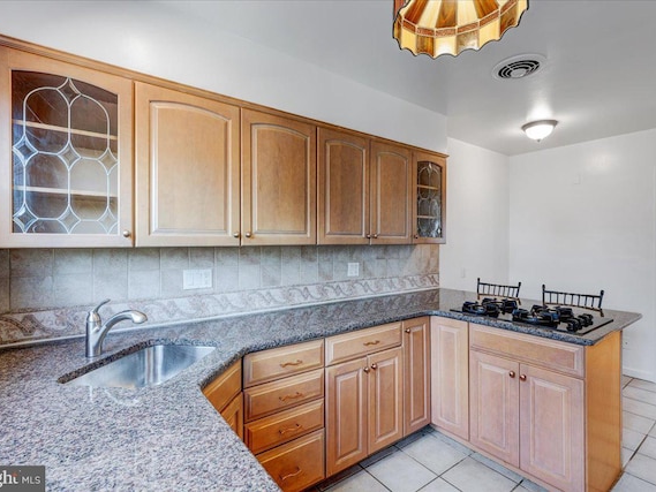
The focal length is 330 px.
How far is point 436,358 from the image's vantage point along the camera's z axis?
226 cm

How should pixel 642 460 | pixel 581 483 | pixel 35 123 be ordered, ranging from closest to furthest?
pixel 35 123, pixel 581 483, pixel 642 460

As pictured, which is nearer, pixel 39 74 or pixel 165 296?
pixel 39 74

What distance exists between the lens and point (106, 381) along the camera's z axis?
132 cm

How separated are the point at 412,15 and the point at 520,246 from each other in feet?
12.5

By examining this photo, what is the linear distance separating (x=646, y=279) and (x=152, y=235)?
4.26 meters

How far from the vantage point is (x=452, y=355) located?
2.17 metres

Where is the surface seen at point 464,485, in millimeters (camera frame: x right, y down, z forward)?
(769, 1353, 1864)

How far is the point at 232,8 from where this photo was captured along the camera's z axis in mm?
1589

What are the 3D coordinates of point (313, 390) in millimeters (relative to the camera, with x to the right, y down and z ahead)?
(-76, 746, 1726)

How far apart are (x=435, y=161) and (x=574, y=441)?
6.59 ft

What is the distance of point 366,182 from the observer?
2.22m

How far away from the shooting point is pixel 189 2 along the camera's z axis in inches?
61.1

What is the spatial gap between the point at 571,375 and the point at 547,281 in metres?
2.67

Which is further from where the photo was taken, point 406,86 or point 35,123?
point 406,86

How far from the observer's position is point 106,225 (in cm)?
140

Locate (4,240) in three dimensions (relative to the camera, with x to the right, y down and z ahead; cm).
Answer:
(-115, -2, 121)

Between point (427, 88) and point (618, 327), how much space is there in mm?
1884

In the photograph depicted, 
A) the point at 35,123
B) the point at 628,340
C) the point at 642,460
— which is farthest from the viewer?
the point at 628,340

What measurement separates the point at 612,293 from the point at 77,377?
4436 millimetres

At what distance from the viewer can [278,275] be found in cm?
220

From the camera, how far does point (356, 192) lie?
2172 mm
